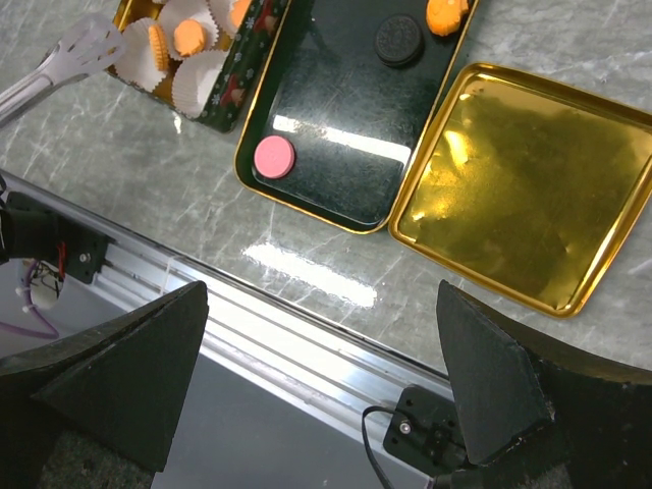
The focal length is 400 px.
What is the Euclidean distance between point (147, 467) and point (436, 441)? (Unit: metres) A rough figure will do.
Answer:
0.32
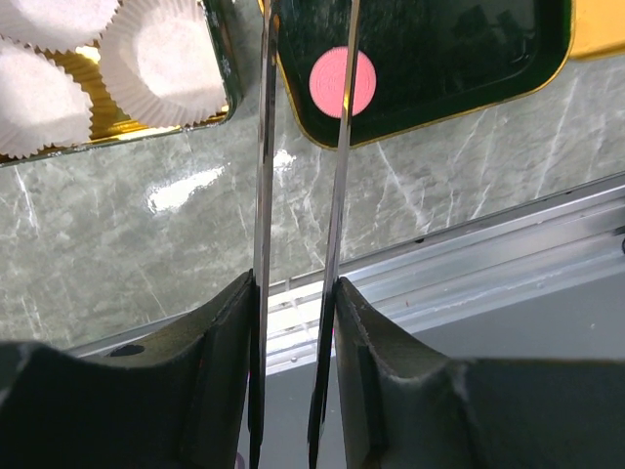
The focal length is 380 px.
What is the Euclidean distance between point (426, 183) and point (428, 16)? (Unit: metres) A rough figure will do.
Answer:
0.12
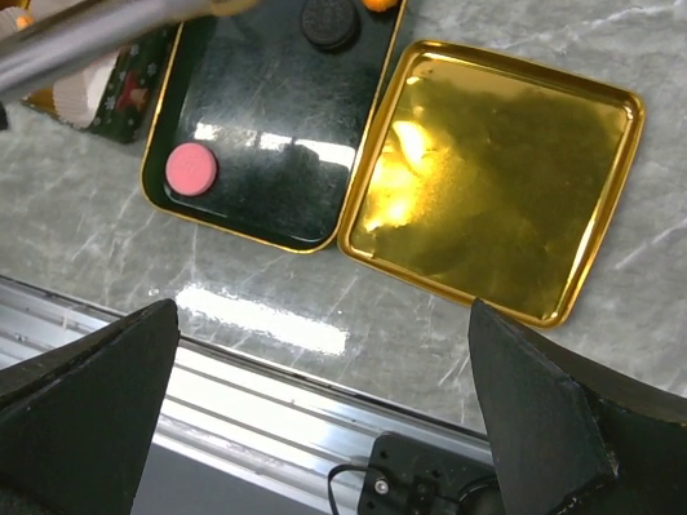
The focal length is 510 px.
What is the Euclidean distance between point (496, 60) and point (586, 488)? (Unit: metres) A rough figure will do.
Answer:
0.35
